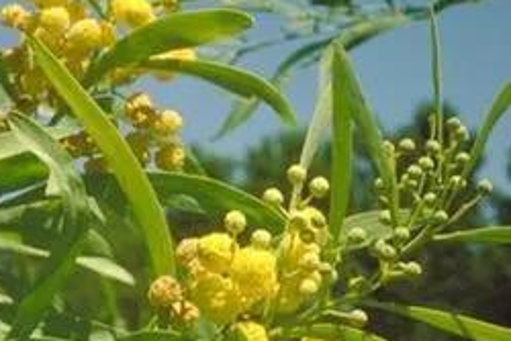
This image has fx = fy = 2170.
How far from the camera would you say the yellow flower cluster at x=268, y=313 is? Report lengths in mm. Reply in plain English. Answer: I'd say 442 millimetres.
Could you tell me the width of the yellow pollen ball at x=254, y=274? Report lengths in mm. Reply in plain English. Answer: 11 millimetres or so.
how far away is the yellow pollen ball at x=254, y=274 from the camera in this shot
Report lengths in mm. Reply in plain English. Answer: It's about 432 millimetres away.
